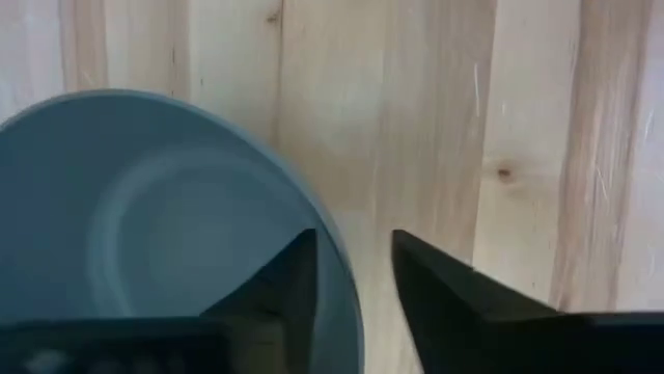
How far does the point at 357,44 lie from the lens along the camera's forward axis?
0.14m

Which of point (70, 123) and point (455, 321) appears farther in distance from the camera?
point (70, 123)

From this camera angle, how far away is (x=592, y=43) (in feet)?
0.42

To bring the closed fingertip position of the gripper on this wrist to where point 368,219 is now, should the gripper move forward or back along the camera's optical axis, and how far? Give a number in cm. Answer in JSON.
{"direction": "forward", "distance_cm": 4.4}

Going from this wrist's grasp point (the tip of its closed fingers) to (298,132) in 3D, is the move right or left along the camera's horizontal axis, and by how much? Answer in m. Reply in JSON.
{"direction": "left", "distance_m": 0.025}

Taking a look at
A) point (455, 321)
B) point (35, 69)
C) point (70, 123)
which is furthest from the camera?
point (35, 69)

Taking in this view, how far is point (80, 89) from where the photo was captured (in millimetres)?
170

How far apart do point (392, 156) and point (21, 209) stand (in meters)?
0.15

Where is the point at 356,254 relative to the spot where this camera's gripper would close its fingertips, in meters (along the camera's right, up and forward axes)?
(0.002, -0.014, 0.048)

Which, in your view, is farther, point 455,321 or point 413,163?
point 413,163

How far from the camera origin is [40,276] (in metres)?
0.14

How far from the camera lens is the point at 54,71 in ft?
0.56

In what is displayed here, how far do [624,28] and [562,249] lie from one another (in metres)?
0.09

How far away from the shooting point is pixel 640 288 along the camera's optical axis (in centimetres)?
13.8

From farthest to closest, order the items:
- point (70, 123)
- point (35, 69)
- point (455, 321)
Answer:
point (35, 69) > point (70, 123) > point (455, 321)

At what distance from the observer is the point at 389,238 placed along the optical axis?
0.15 metres

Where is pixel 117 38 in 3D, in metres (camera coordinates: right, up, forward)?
(-0.103, 0.071, 0.162)

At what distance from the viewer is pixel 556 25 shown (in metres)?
0.13

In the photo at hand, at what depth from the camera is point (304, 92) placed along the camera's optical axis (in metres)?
0.15

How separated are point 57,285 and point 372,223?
14.5 cm

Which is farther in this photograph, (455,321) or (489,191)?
(489,191)

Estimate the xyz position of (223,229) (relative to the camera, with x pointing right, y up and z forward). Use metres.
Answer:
(-0.050, -0.021, 0.158)

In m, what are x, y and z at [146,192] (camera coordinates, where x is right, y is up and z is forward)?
(-0.084, -0.004, 0.153)

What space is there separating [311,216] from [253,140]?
0.04 meters

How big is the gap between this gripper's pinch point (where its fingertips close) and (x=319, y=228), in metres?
0.04

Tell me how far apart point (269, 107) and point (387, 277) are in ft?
0.31
